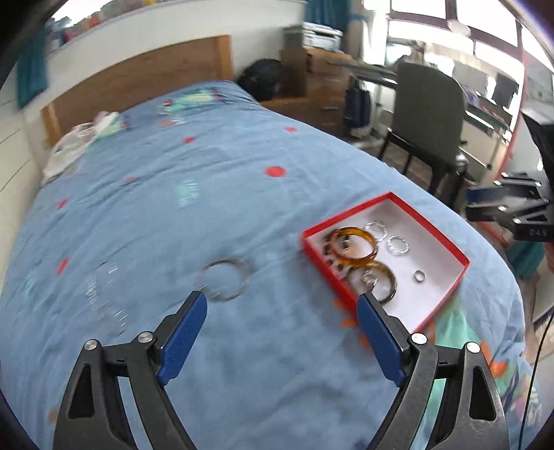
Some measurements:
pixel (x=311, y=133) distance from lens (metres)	0.675
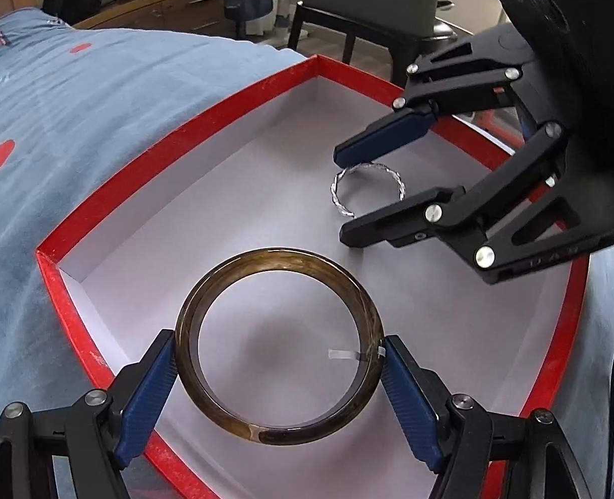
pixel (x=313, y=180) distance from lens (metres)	0.169
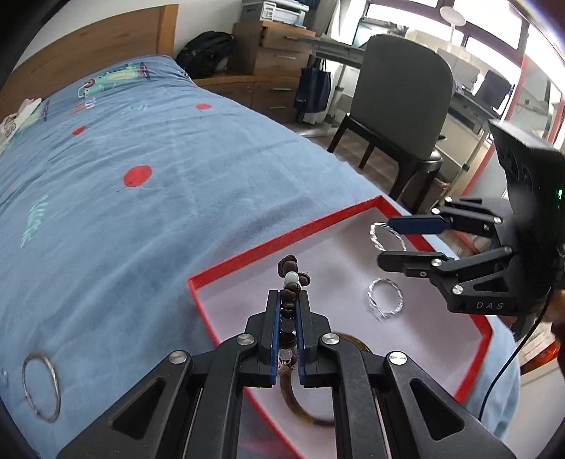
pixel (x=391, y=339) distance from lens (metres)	0.162
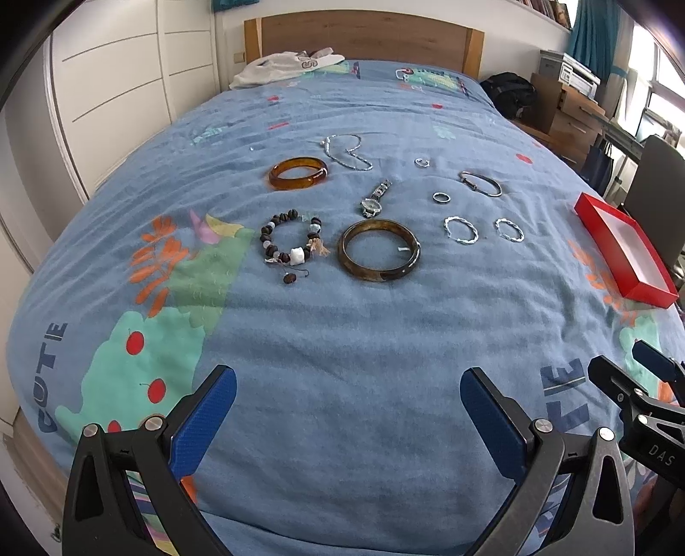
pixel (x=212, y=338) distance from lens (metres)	0.183
